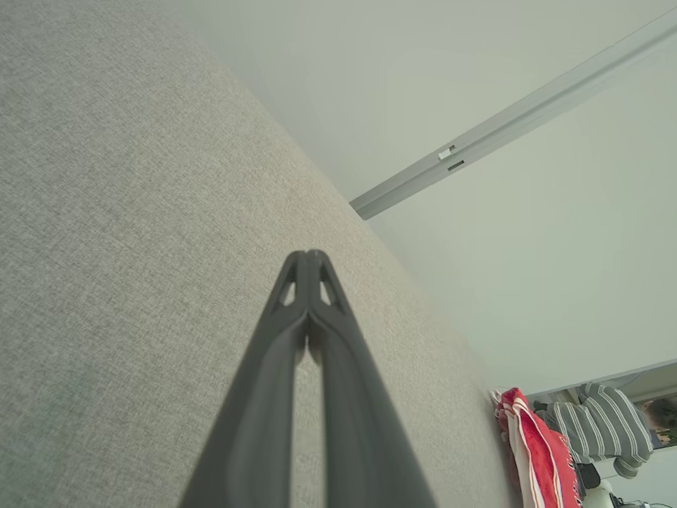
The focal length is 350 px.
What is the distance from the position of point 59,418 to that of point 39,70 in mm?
184

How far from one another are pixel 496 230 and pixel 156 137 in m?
0.819

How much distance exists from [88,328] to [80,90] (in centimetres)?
14.4

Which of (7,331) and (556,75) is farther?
(556,75)

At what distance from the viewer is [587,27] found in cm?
57.5

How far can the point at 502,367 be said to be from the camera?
1.246 metres

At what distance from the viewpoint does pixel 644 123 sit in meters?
0.688

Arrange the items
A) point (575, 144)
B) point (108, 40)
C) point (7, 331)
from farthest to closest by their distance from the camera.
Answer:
point (575, 144), point (108, 40), point (7, 331)

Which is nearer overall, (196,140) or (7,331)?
(7,331)

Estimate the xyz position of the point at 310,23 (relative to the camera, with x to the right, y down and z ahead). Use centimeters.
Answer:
(-4.8, -40.4, 58.0)

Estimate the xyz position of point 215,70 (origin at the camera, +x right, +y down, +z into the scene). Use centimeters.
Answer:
(-12.4, -18.7, 32.8)

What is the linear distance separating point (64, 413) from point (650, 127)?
0.953 m

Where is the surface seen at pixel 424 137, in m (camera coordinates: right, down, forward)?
(0.173, -0.237, 0.715)

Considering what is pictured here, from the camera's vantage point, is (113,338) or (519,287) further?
(519,287)

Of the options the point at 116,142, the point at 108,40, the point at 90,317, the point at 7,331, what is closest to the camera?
the point at 7,331

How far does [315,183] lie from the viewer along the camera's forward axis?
1.318 ft

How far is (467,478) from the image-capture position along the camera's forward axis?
1.270 ft

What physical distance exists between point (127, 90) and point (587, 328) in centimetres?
128.2

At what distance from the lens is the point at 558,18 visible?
0.570 metres

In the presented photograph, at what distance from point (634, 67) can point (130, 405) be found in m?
0.866

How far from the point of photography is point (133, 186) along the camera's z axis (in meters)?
0.186

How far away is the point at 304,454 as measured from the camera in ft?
0.701

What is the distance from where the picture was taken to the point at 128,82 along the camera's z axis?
21.6 centimetres
